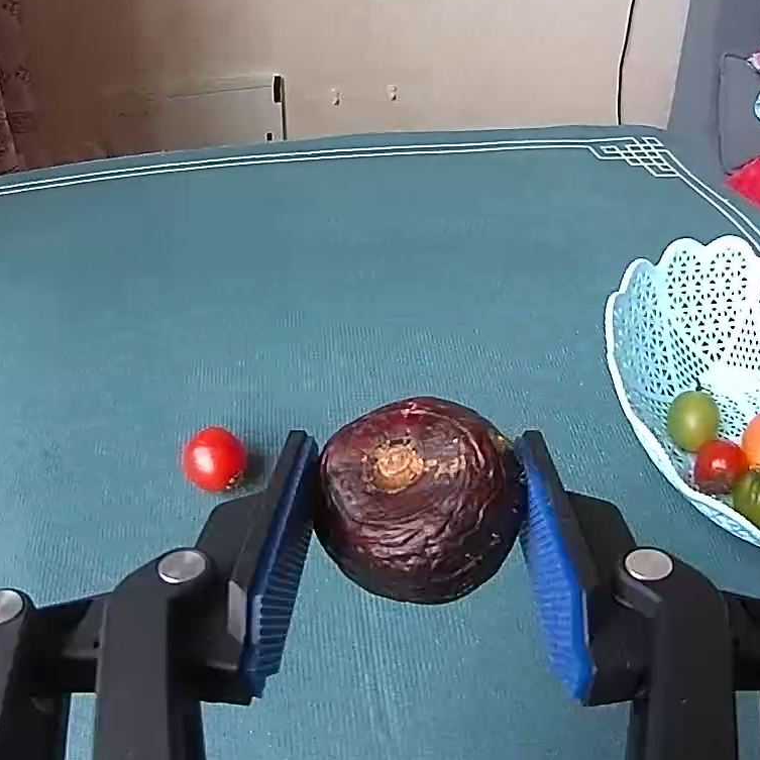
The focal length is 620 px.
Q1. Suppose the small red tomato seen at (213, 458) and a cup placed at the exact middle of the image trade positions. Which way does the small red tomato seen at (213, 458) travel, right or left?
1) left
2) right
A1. 2

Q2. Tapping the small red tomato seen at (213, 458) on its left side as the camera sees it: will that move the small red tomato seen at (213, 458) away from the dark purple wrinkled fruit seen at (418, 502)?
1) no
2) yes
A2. 1

